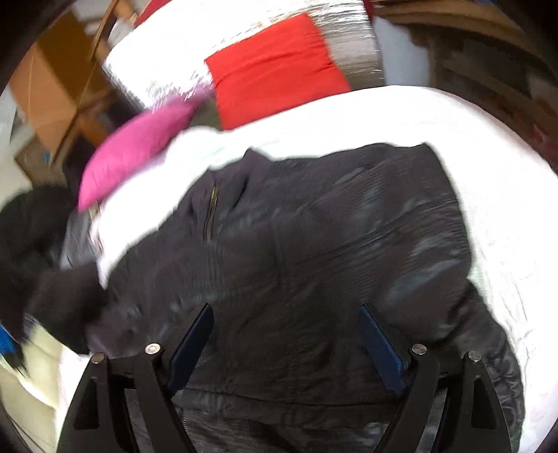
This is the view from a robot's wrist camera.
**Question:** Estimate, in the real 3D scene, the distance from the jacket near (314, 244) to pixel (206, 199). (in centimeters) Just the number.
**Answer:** 18.1

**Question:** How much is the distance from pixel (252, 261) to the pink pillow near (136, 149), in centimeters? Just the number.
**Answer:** 43.5

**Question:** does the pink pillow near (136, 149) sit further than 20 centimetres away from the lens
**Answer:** Yep

